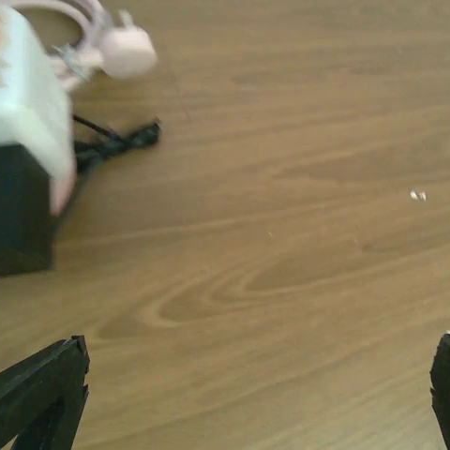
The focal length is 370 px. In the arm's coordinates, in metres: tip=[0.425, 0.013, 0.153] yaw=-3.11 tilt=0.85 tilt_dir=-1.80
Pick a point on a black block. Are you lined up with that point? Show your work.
Black block: pixel (4, 219)
Going straight down, the gripper lands at: (195, 367)
Error right in the image ≈ -0.086 m
Error up in the image ≈ 0.053 m
Image right, in the arm's axes = (cos(yaw), sin(yaw)) = (cos(-3.11), sin(-3.11)) = (-1.000, -0.032)
Image up, in the arm's axes = (-sin(yaw), cos(yaw)) = (0.032, -1.000)
Move = error right · image right + error up · image up = -0.086 · (-1.000, -0.032) + 0.053 · (0.032, -1.000) = (0.088, -0.050) m
New position = tip + move = (0.425, 0.013) + (0.088, -0.050) = (0.513, -0.037) m
Distance to move = √(0.088² + (-0.050)²) = 0.101 m
Lined up (within 0.02 m)? 0.101 ≥ 0.02, so no
